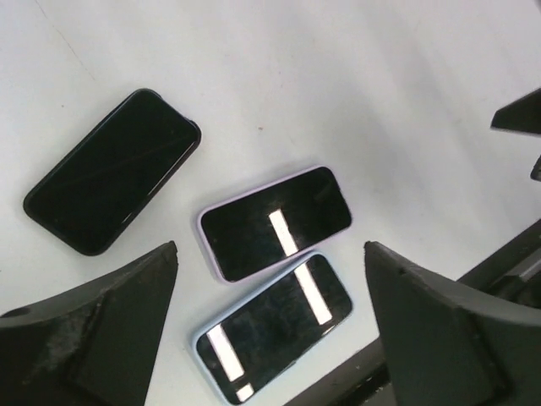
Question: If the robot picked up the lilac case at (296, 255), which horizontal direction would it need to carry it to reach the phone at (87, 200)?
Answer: left

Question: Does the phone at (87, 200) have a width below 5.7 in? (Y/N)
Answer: Y

